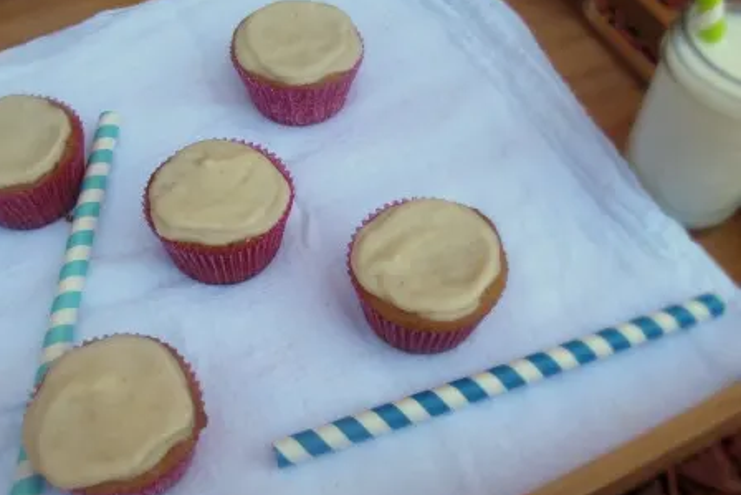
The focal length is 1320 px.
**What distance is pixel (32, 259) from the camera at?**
0.570 m

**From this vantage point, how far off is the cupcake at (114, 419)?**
0.490 m

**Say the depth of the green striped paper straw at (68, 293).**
0.548 m

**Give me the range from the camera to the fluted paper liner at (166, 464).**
0.488 m

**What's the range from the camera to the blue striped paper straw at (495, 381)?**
0.521 m

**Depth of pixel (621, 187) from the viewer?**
0.584 m

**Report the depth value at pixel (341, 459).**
0.512 m

